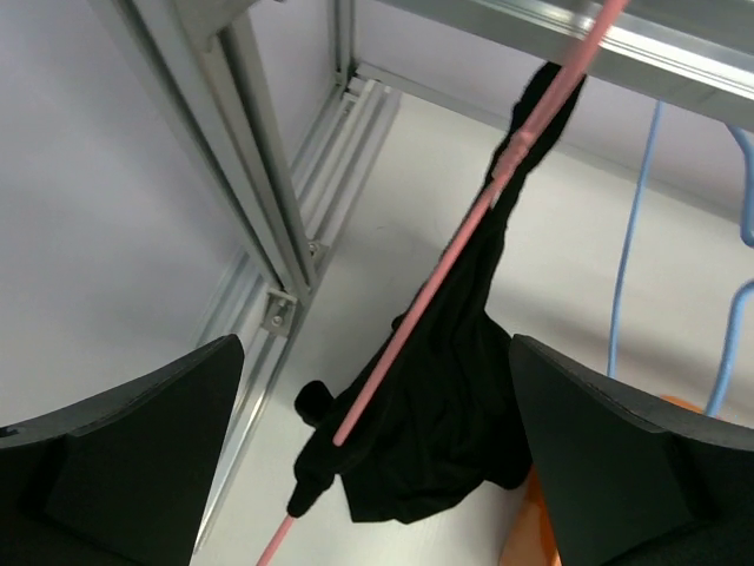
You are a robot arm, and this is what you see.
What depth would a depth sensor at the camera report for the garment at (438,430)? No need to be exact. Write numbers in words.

Fifty-one centimetres

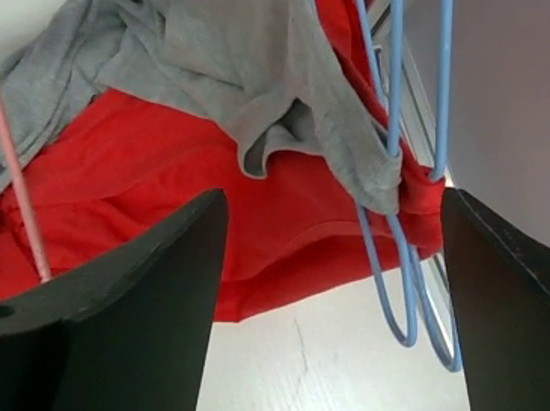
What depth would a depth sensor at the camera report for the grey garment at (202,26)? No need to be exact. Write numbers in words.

Forty-six centimetres

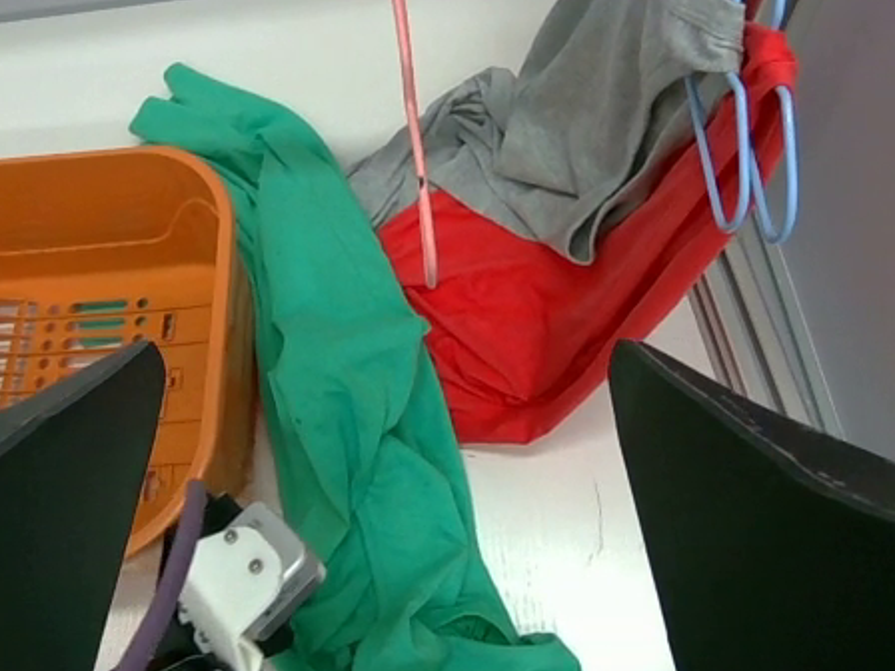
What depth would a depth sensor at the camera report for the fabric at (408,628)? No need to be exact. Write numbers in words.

Forty-six centimetres

